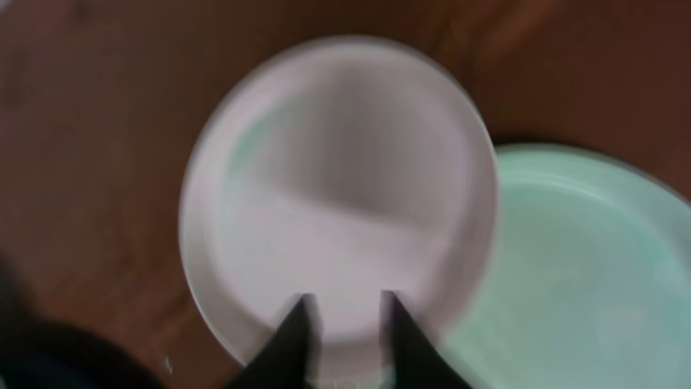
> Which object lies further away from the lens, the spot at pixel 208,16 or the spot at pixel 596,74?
spot at pixel 208,16
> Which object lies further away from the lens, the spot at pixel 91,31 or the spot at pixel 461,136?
spot at pixel 91,31
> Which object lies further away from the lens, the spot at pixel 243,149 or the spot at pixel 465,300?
spot at pixel 243,149
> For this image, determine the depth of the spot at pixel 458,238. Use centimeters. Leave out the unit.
18.5
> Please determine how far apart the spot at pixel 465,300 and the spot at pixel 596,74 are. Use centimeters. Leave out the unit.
14.2
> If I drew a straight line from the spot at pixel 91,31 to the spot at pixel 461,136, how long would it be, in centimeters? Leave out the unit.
29.2
